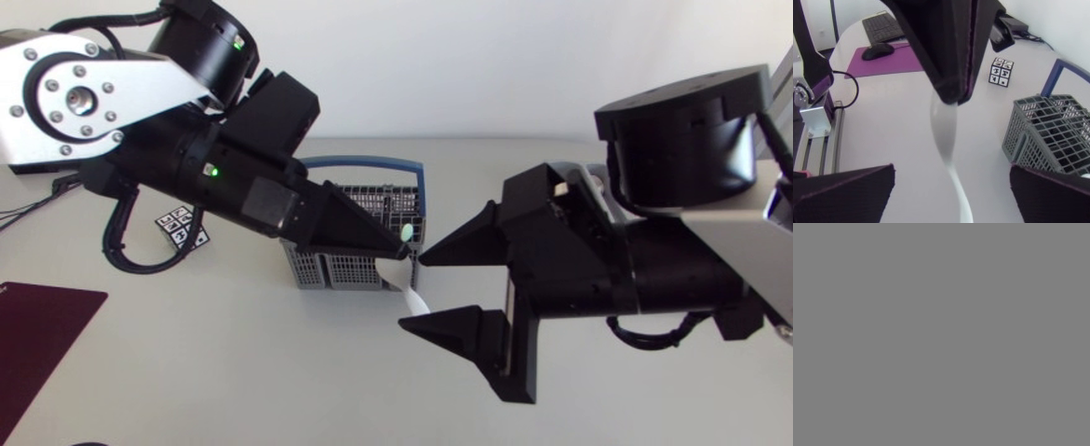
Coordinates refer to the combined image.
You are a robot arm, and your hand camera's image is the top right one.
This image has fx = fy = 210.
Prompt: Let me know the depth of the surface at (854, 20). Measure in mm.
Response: 2421 millimeters

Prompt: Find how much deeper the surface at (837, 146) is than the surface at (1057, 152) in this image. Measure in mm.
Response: 131 millimeters

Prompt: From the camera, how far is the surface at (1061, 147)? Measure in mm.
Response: 278 millimeters

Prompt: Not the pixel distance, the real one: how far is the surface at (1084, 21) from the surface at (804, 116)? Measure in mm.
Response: 1000 millimeters

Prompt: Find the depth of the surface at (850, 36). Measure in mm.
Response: 952 millimeters

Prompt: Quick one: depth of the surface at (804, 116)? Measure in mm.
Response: 370 millimeters

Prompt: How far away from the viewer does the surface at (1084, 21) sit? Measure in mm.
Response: 673 millimeters

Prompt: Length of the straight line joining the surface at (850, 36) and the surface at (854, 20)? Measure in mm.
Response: 1817 millimeters

